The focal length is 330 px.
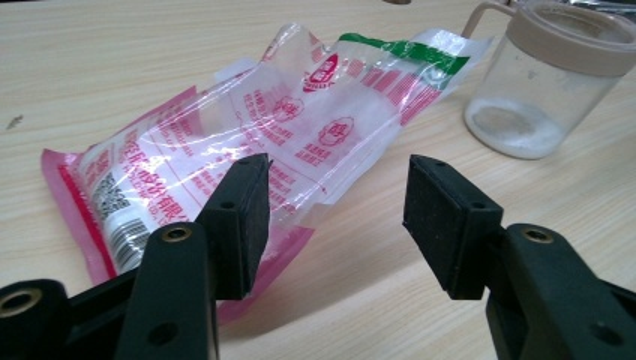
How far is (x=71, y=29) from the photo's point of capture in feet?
1.041

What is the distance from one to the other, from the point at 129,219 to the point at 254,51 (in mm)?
232

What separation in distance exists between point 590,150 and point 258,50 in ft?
1.027

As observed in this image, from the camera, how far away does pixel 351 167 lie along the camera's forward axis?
14.5 centimetres

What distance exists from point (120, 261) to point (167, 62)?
0.219 meters

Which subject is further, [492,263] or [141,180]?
[141,180]

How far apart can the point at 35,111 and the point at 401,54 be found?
0.846ft

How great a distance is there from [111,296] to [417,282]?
15.1 cm

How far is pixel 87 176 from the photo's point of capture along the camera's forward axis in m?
0.165

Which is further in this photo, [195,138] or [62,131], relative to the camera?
[62,131]

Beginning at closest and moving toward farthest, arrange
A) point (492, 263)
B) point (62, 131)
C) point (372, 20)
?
point (492, 263), point (62, 131), point (372, 20)

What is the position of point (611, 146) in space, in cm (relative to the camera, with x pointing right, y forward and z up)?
(25.6, 28.0, 2.9)

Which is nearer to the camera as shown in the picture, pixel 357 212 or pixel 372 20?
pixel 357 212

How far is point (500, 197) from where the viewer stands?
0.740 ft

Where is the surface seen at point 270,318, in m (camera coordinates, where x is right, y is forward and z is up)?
(-0.022, 0.156, -0.067)

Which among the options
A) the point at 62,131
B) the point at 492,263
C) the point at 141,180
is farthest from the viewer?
the point at 62,131

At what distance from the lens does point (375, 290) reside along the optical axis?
0.563 feet

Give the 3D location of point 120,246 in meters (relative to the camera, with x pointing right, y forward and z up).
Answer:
(-0.083, 0.137, -0.029)

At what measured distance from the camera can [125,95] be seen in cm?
25.8

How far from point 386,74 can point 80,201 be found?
0.591 ft

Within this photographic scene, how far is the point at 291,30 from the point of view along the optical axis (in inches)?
7.27

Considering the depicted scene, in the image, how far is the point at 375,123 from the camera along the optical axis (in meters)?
0.152

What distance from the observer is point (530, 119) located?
22.7 centimetres
